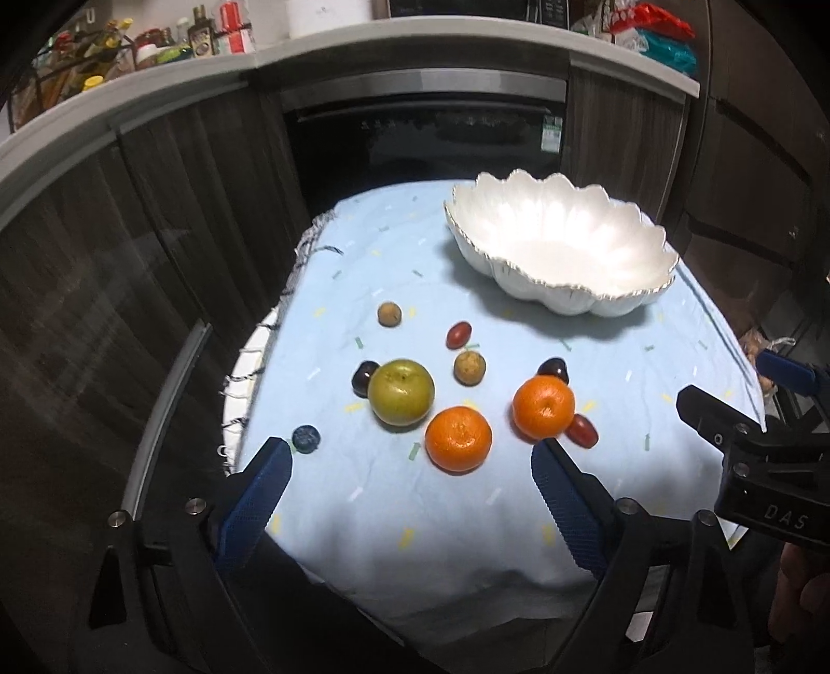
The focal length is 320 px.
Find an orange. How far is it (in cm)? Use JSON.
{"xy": [458, 438], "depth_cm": 19.4}
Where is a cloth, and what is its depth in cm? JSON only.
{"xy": [440, 291], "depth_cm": 33.1}
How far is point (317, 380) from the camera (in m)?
0.268
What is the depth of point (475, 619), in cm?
14.7
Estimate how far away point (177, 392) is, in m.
0.359
